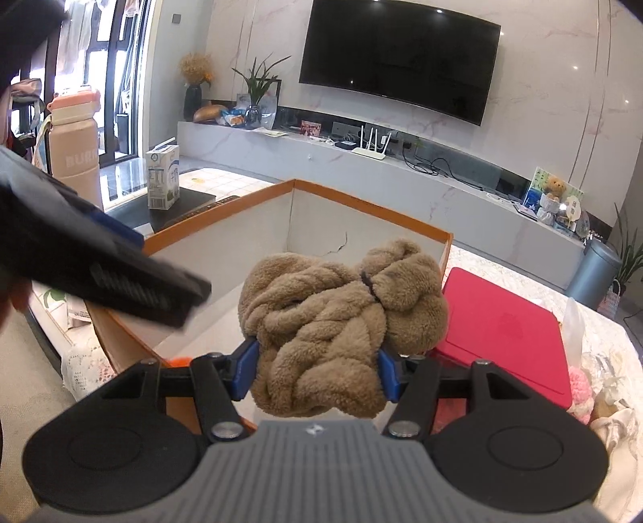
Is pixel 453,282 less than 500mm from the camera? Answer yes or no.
yes
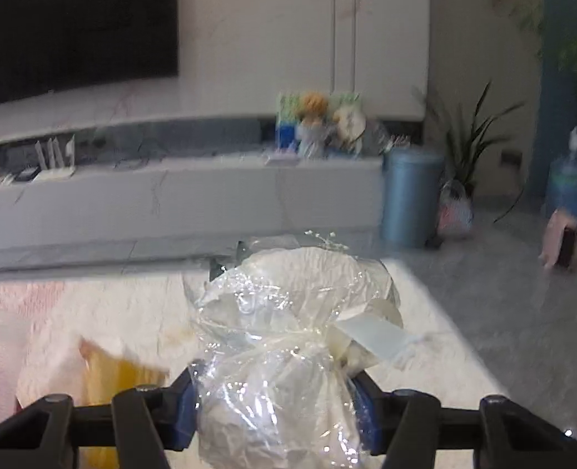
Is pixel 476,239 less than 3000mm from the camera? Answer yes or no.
yes
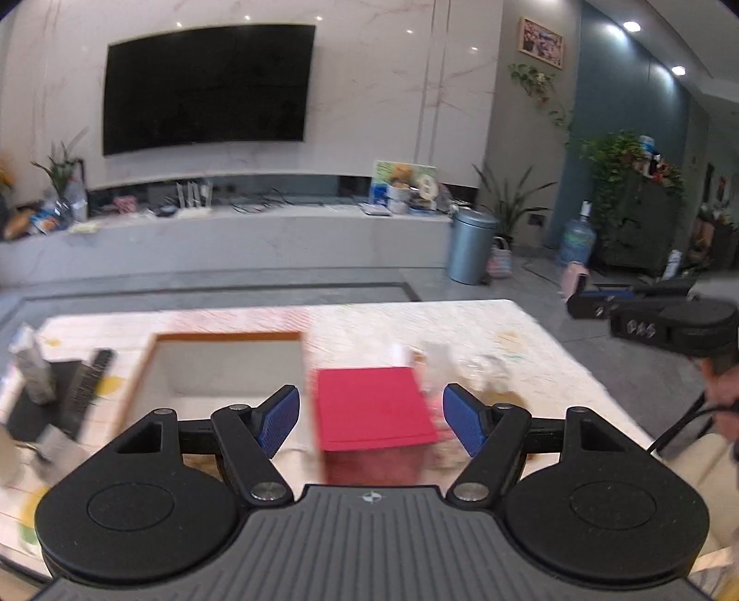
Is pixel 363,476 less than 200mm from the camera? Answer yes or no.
no
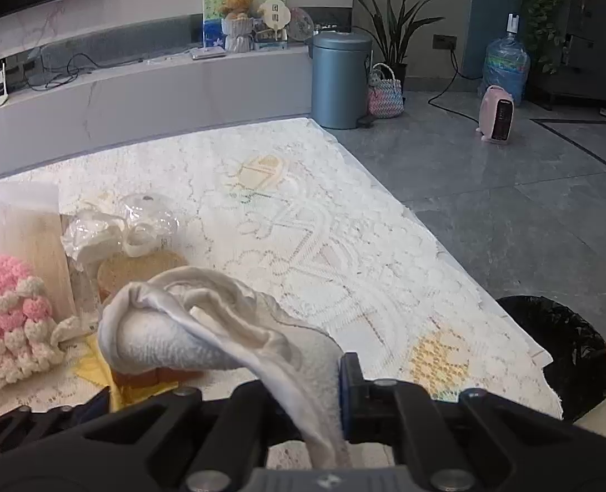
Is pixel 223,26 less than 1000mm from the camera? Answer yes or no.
no
